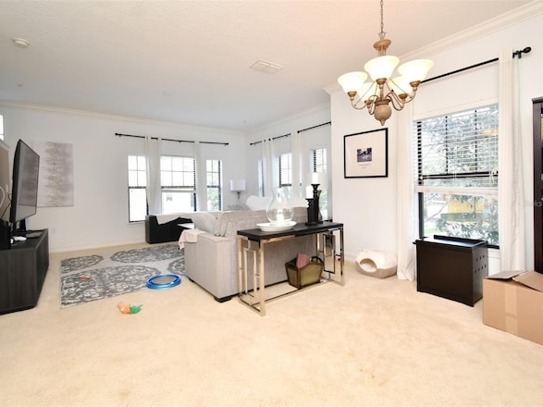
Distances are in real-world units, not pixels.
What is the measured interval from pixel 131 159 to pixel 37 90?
208 centimetres

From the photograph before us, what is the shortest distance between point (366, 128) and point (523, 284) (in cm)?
255

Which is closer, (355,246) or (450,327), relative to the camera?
(450,327)

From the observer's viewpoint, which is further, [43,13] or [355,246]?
[355,246]

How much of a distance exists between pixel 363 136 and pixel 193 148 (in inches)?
164

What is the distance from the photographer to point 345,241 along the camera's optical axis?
4427 millimetres

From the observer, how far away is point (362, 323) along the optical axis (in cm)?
234

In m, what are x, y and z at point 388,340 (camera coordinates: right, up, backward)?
(0.84, -1.00, -2.07)

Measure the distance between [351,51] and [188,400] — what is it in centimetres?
355

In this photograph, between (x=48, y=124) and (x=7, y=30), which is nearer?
(x=7, y=30)

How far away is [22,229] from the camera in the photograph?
379cm

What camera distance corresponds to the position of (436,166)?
133 inches

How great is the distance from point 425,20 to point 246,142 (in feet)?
17.5

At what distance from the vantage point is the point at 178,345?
201 centimetres

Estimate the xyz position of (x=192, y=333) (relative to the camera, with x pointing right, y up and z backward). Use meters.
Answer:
(-0.62, -1.03, -2.19)

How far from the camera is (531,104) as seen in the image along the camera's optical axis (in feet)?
8.54

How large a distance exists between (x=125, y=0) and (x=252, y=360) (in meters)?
2.91

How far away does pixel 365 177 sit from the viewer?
13.3ft

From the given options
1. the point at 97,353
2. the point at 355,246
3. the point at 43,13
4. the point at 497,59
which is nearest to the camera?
the point at 97,353

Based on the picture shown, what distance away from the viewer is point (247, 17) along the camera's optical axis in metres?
2.53

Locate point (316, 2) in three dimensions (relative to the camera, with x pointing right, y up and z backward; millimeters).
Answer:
(377, 1688, -2363)

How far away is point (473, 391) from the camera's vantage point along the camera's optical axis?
155cm

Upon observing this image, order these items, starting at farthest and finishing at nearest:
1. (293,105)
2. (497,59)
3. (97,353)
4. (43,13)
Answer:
(293,105)
(497,59)
(43,13)
(97,353)
